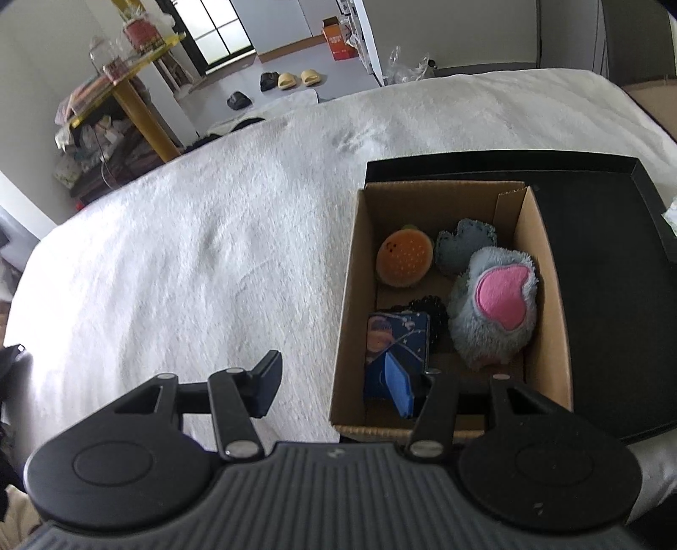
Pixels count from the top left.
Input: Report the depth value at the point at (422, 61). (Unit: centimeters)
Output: 109.3 centimetres, roughly.
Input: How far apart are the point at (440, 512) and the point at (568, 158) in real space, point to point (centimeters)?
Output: They're about 42.6 centimetres apart.
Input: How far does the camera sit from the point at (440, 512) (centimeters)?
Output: 4.2 centimetres or so.
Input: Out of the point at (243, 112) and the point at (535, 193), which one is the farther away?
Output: The point at (243, 112) is further.
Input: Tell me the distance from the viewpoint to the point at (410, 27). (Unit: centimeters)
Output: Roughly 102.6 centimetres from the viewpoint.
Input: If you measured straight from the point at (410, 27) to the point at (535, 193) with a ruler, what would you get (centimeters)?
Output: Looks like 124.8 centimetres.
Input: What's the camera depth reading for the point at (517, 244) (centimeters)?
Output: Roughly 25.2 centimetres from the viewpoint.
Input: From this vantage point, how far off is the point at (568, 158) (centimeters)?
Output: I'd estimate 29.7 centimetres.
